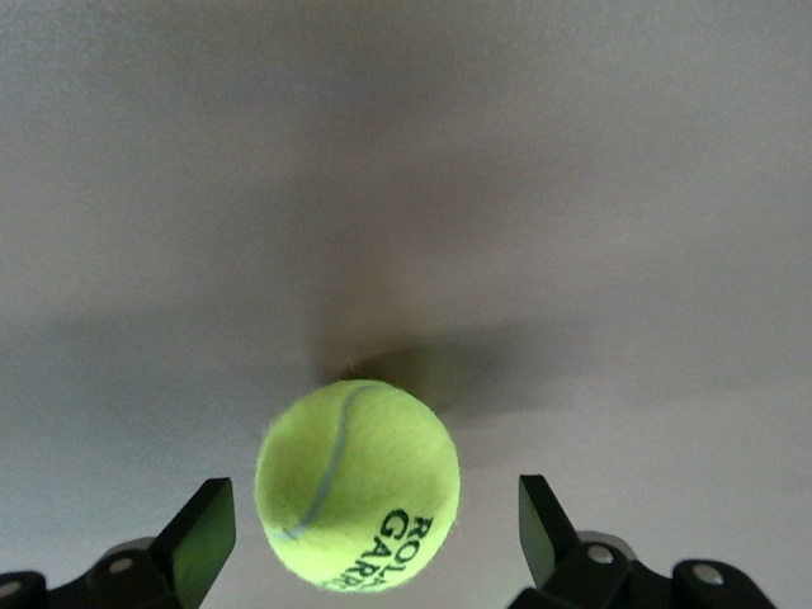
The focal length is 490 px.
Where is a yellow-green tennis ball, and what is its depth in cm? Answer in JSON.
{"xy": [357, 485], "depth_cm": 13.2}
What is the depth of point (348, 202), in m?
0.143
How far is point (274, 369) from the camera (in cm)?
18.0
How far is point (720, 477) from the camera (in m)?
0.206
